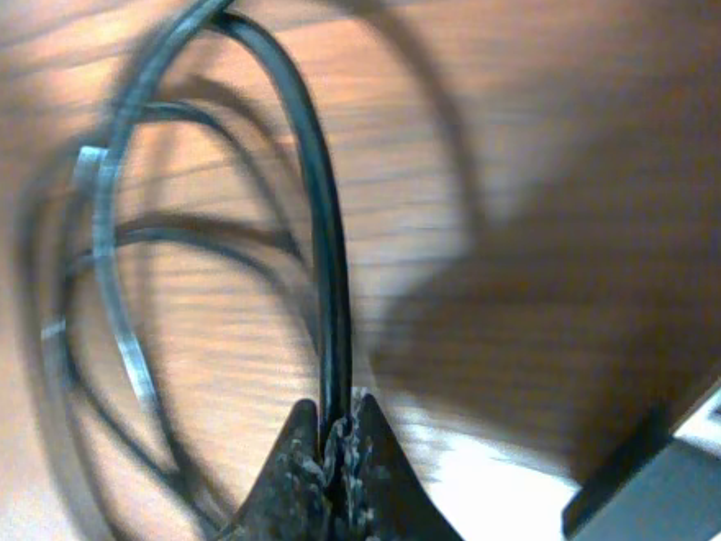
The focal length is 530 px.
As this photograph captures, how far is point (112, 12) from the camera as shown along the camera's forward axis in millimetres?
125

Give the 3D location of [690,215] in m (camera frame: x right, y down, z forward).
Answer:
(0.043, -0.007, 0.072)

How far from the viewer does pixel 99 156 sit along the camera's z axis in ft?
0.46

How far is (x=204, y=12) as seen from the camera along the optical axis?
108 mm

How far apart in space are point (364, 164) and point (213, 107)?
0.132ft

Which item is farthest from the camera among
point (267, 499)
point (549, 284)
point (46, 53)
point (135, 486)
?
point (135, 486)

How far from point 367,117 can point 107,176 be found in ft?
0.28

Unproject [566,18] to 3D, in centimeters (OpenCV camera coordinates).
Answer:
(2.8, -3.5, 7.5)

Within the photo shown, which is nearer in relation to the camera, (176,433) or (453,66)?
(453,66)

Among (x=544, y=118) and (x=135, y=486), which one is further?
(x=135, y=486)

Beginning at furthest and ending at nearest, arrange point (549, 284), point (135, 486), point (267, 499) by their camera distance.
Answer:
point (135, 486) > point (549, 284) > point (267, 499)

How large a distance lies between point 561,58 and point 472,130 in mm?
16

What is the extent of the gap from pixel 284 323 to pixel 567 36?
0.08 meters

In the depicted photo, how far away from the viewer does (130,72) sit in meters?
0.13

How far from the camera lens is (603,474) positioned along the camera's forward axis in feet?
0.28

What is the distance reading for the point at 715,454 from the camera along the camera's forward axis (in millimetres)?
77

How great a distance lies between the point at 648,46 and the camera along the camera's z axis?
70mm

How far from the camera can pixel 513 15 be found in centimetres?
7.8

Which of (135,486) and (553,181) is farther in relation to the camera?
(135,486)

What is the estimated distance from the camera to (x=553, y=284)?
84 millimetres

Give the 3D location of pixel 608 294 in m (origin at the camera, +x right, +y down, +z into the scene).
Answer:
(0.036, 0.003, 0.080)

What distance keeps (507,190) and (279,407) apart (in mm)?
72

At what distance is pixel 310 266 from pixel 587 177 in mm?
54
